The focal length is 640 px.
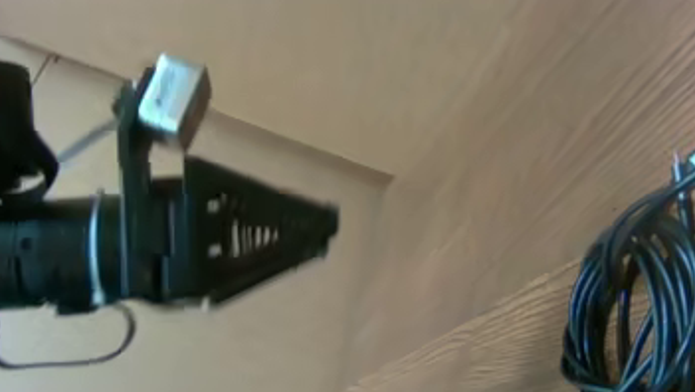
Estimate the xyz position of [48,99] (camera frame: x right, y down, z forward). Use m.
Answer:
(-0.489, -0.157, 1.050)

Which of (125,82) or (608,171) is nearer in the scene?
(608,171)

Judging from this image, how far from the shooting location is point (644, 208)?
0.343 m

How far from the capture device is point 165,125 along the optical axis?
0.332m

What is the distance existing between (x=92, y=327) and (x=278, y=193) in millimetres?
769

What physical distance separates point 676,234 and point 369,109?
0.707 metres

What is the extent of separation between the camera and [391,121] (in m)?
1.001

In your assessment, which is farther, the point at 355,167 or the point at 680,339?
the point at 355,167

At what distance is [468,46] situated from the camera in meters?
0.819

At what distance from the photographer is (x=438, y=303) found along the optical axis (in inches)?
26.82

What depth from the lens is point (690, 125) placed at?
0.357 meters

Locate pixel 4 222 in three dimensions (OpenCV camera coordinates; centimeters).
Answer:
(-16.7, 1.3, 30.9)

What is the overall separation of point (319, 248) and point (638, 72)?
257 mm

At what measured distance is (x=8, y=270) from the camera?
30.4 cm

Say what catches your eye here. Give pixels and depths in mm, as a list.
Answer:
- white tag (169,88): 337 mm
- coil (579,343): 362 mm

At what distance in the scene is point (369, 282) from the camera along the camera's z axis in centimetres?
105.5

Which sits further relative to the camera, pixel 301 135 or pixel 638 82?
pixel 301 135

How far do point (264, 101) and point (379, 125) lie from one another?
0.190 meters
